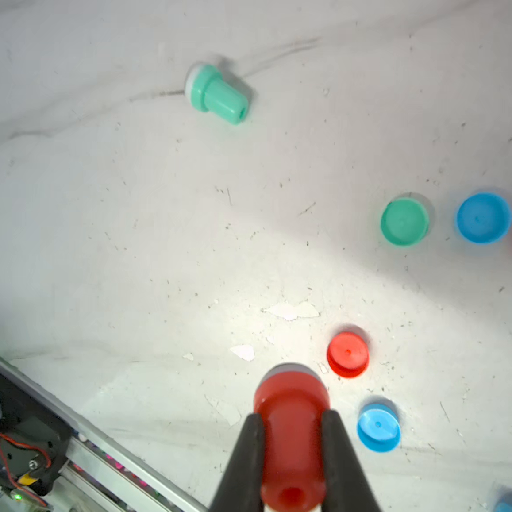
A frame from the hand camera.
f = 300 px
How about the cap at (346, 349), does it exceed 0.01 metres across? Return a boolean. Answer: True
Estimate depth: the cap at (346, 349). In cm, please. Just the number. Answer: 19.2
